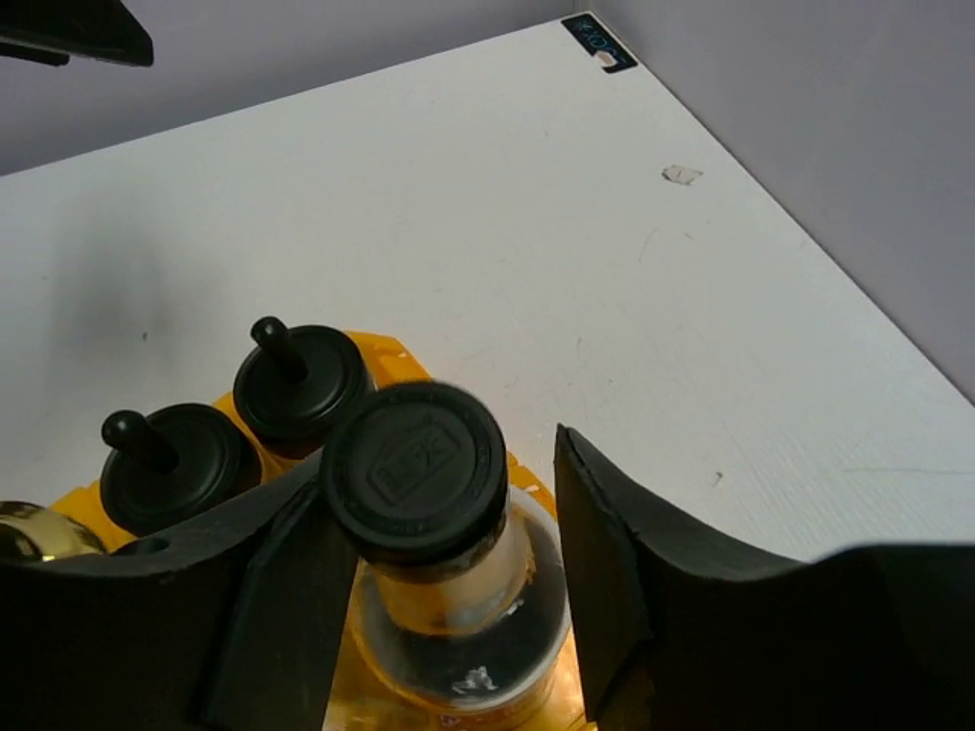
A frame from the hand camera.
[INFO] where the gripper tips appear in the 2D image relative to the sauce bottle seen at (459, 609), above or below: Above.
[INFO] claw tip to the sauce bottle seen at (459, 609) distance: 4.0 cm.
